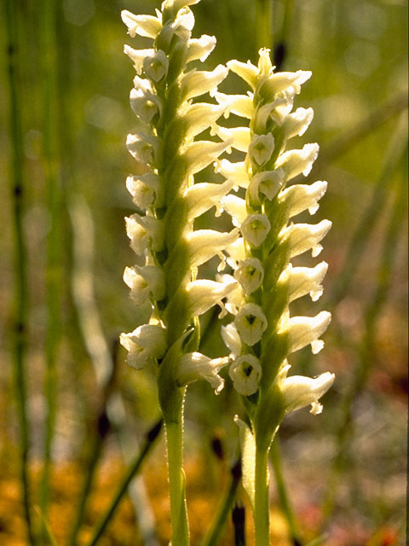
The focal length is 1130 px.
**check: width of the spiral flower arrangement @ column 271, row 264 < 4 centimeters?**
Yes.

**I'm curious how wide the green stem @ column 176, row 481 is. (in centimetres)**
0.3 centimeters.

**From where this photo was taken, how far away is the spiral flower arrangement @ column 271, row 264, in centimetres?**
21.1 centimeters.

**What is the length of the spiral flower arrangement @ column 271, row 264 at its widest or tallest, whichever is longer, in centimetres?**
9.2 centimeters.

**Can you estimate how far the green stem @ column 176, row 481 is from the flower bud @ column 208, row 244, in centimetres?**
4.7 centimeters.

